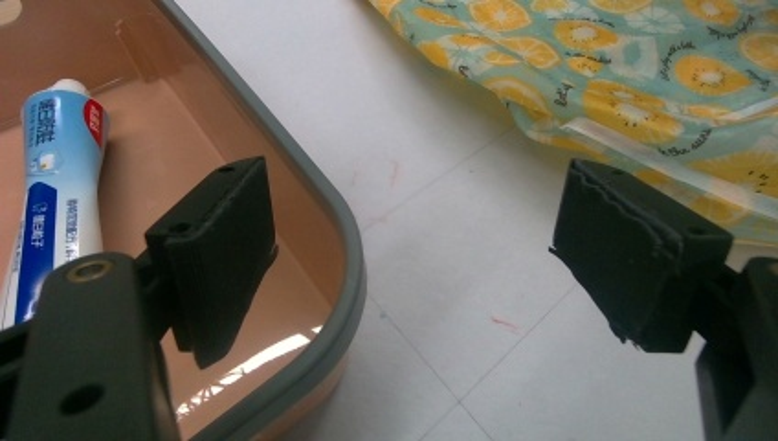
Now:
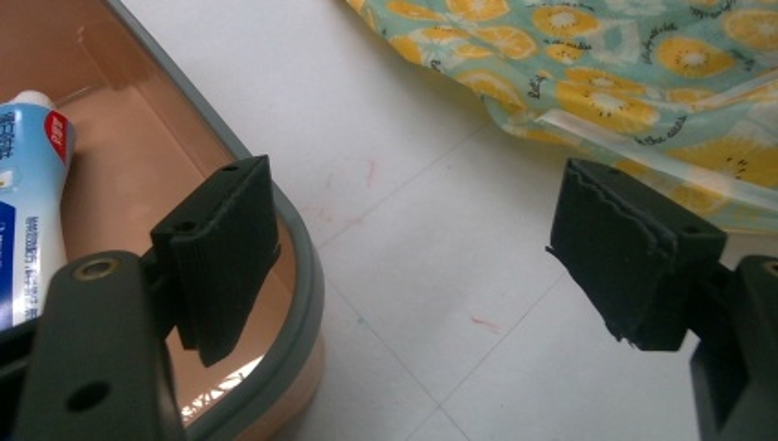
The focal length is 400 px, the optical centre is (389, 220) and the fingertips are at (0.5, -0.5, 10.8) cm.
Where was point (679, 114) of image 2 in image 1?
[703, 127]
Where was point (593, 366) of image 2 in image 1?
[609, 369]
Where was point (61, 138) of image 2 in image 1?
[98, 126]
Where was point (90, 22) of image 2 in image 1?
[129, 16]
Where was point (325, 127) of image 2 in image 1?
[351, 127]
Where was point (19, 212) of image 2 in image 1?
[60, 193]
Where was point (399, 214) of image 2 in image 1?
[421, 214]
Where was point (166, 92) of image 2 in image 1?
[201, 84]
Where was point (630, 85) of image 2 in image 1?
[649, 99]
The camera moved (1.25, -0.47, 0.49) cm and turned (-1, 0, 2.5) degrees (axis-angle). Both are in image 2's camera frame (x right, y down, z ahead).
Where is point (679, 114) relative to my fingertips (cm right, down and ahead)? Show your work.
Same point in image 1: (703, 127)
Lens distortion: small
Without the rotation = (703, 127) rotated by (1, 0, -2.5) degrees = (700, 106)
Parallax in x = 700 - 679 = 21 px
Pixels from centre = 700 - 389 = 311 px
Depth = (focal length × move right - pixels from centre × move ahead) / parallax = (400 × 1.25 - 311 × 0.49) / 21 = (500 - 152.39) / 21 = 347.61 / 21 = 16.6 cm
Right of the camera ≈ 12.2 cm
Down from the camera ≈ -4.5 cm
Offset = (right, down, depth) - fingertips = (12.2, -4.5, 16.6) - (0.5, -0.5, 10.8) = (11.7, -4.0, 5.8) cm
If I closed now, would that point be between the fingertips? no
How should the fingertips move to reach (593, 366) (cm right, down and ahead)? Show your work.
Same point in image 1: (609, 369)
Lens distortion: small
Without the rotation = (609, 369) rotated by (1, 0, -2.5) degrees = (614, 351)
Parallax in x = 614 - 593 = 21 px
Pixels from centre = 614 - 389 = 225 px
Depth = (focal length × move right - pixels from centre × move ahead) / parallax = (400 × 1.25 - 225 × 0.49) / 21 = (500 - 110.25) / 21 = 389.75 / 21 = 18.6 cm
Right of the camera = (x - centre x) × depth / focal length = (593 - 389) × 18.6 / 400 = 9.5 cm
Down from the camera = (y - centre y) × depth / focal length = (366 - 220) × 18.6 / 400 = 6.8 cm
Offset = (right, down, depth) - fingertips = (9.5, 6.8, 18.6) - (0.5, -0.5, 10.8) = (9.0, 7.3, 7.8) cm
If I closed now, would that point be between the fingertips? no
